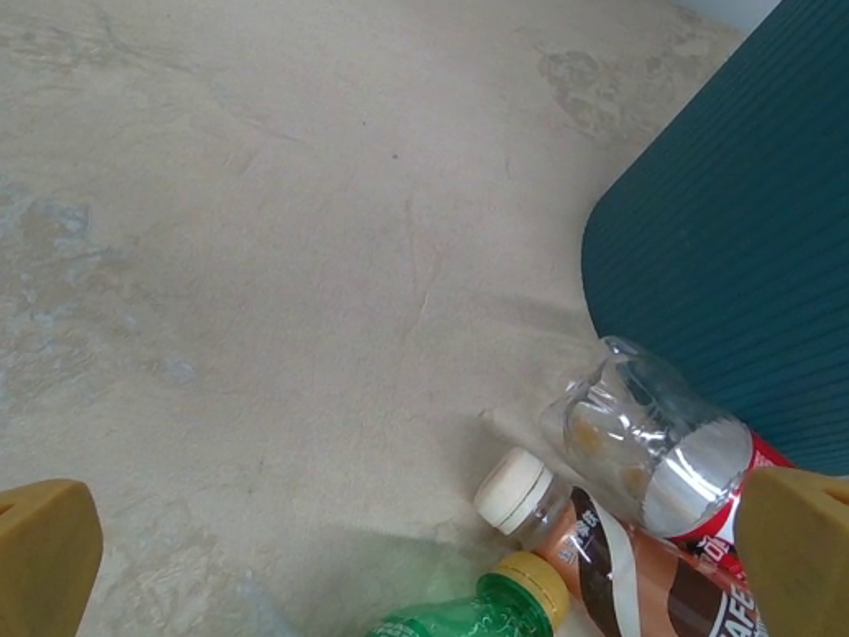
Question: When the gripper slides sideways to push the brown Nescafe bottle at x=665, y=609, which side of the gripper leads, left or right, from the camera's view?
Answer: right

Question: From the camera's view, would pushing the green bottle at x=508, y=624 on its left side make it slide toward the brown Nescafe bottle at x=665, y=609?
Answer: yes

